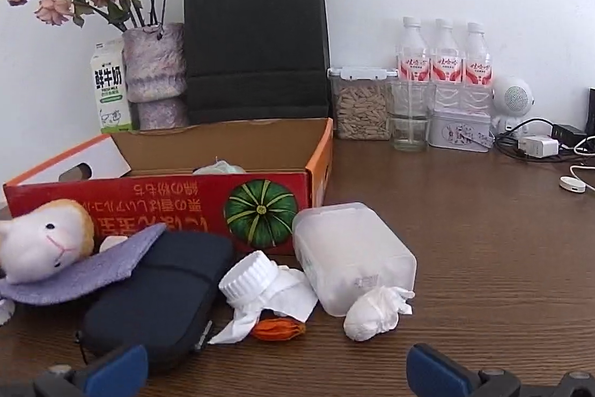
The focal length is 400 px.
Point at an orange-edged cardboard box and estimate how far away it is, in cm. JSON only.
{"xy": [132, 181], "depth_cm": 31.8}
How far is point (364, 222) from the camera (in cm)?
28.3
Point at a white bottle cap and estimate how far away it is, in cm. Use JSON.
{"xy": [249, 279], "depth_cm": 25.0}
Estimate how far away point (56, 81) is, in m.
0.834
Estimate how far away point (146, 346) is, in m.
0.202
